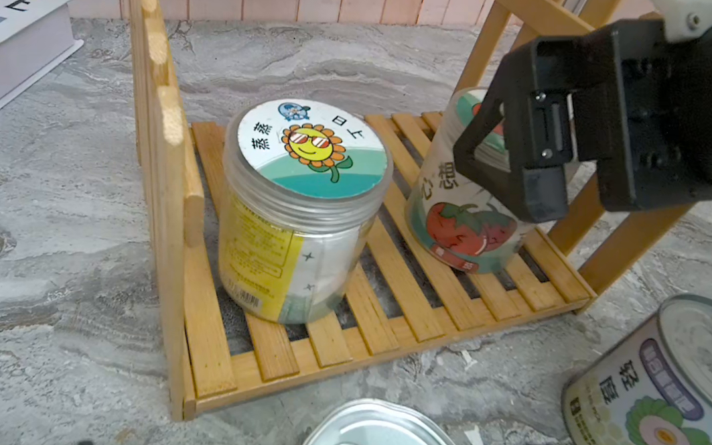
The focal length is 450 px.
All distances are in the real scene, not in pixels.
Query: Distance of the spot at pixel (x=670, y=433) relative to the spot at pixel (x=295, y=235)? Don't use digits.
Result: Twenty centimetres.
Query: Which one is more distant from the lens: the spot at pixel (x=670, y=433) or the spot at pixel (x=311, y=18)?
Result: The spot at pixel (x=311, y=18).
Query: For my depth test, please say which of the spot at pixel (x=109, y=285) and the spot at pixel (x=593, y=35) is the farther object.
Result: The spot at pixel (x=109, y=285).
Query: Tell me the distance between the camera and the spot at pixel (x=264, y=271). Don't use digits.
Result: Twenty-two centimetres.
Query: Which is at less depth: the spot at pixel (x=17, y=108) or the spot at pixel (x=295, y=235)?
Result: The spot at pixel (x=295, y=235).
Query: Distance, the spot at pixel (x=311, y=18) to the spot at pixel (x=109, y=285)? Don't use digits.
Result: Forty-six centimetres.
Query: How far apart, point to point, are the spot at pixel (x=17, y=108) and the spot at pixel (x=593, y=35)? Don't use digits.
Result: Thirty-nine centimetres.
